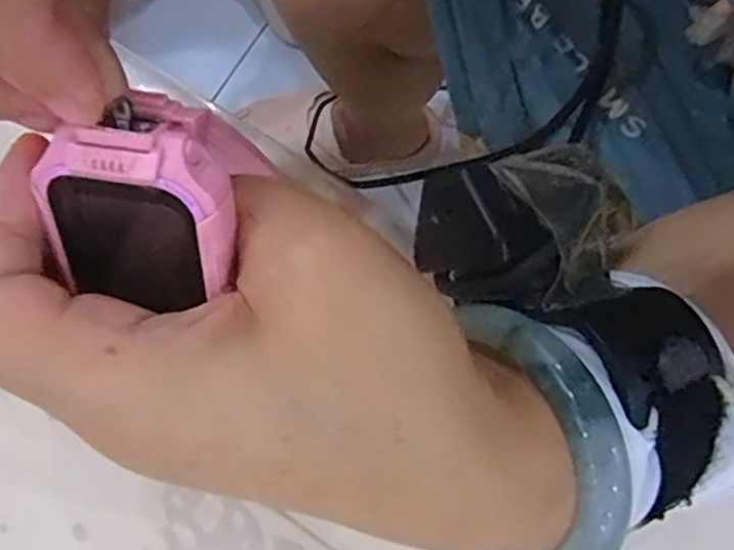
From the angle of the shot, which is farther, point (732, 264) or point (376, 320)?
point (732, 264)

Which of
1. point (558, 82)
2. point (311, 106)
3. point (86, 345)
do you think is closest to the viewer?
point (86, 345)

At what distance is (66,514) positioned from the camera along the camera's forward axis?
0.227 meters

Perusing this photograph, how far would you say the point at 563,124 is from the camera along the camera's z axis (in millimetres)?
323

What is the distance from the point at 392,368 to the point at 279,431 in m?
0.026

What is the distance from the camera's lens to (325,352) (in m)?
0.131

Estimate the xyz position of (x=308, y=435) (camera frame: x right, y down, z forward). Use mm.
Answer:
(-12, 32, 130)

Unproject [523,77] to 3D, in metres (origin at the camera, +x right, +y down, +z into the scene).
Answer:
(0.072, -0.093, 0.332)

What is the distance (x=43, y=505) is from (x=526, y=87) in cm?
27.7

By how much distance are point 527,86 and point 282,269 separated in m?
0.234

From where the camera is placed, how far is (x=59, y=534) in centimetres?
22.6

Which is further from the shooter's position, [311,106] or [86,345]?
[311,106]

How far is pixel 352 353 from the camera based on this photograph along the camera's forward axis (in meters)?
0.132

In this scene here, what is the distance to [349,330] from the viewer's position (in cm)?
13.2

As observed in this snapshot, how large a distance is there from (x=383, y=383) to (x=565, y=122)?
0.744 ft

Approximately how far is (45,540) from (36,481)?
21 millimetres

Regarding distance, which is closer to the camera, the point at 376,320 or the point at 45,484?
the point at 376,320

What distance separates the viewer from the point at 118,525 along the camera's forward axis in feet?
0.753

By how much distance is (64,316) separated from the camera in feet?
0.417

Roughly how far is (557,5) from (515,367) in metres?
0.237

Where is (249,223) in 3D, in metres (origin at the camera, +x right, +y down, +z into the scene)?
(-0.025, -0.011, 0.142)

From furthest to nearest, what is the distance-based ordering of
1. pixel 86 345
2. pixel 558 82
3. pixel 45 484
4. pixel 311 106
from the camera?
pixel 311 106 → pixel 558 82 → pixel 45 484 → pixel 86 345

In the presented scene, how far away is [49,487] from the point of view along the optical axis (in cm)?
22.7
